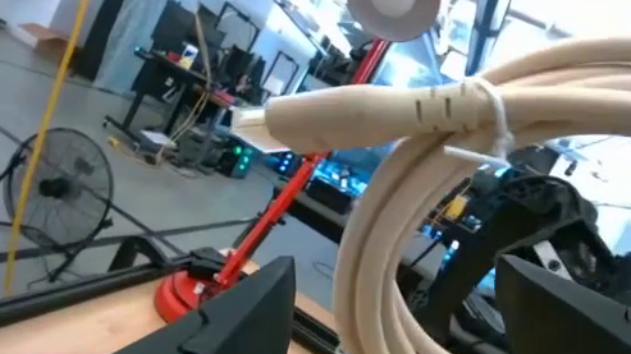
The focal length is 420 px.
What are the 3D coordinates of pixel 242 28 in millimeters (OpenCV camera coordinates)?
(-819, -1698, 4936)

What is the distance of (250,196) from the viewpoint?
16.064 ft

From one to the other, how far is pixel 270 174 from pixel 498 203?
17.654 ft

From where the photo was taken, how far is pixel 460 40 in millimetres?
4091

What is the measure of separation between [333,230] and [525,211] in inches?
23.19

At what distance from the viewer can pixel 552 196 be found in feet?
1.375

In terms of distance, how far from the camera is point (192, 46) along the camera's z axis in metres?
4.471

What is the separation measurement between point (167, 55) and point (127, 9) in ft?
3.854

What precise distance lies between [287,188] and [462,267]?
279 mm

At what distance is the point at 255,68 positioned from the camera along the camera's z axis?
4960mm

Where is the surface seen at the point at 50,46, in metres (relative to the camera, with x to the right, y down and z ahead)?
(-3.221, -1.589, 5.455)

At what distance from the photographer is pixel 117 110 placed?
5.173 metres

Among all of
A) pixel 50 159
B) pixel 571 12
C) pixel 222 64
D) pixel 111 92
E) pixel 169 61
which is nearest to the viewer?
pixel 50 159

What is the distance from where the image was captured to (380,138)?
0.344 feet

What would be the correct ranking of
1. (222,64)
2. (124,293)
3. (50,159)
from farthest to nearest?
(222,64)
(50,159)
(124,293)

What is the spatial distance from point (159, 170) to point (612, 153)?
436.5 centimetres

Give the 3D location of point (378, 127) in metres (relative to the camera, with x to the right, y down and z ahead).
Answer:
(0.016, -0.012, 0.103)

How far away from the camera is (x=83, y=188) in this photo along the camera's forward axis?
2.036m

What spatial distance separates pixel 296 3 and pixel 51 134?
3422 millimetres

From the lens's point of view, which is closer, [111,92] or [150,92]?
[150,92]

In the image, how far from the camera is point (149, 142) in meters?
4.423

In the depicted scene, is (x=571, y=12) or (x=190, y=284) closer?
(x=190, y=284)
